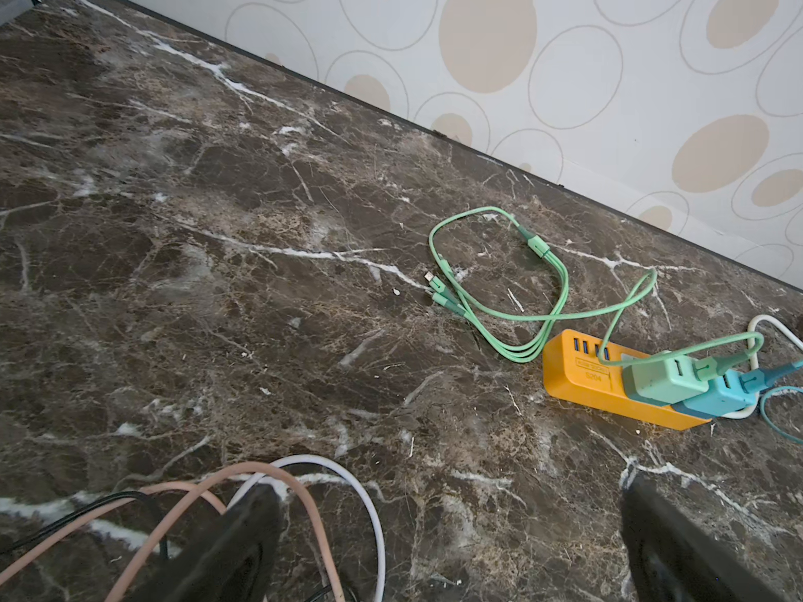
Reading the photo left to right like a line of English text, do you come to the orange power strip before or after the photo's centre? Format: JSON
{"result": "after"}
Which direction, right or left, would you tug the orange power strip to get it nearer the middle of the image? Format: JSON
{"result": "left"}
